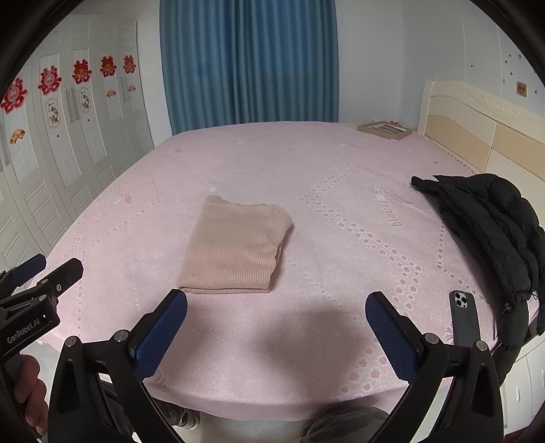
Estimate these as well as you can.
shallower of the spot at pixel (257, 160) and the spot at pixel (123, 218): The spot at pixel (123, 218)
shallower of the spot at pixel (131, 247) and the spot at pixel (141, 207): The spot at pixel (131, 247)
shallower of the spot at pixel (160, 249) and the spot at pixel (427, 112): The spot at pixel (160, 249)
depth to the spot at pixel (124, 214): 607mm
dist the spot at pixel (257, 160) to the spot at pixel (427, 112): 1593mm
